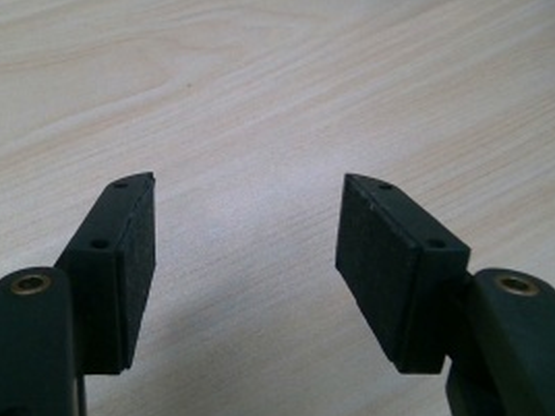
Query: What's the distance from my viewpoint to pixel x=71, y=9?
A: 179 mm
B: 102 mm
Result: A: 179 mm
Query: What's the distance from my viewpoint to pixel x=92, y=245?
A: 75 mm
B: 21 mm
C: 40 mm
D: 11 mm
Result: A: 75 mm
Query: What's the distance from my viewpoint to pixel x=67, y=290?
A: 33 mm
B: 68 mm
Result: B: 68 mm
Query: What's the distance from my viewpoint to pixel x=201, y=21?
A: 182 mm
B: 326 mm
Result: A: 182 mm
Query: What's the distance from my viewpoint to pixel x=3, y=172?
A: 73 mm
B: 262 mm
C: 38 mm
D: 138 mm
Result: D: 138 mm
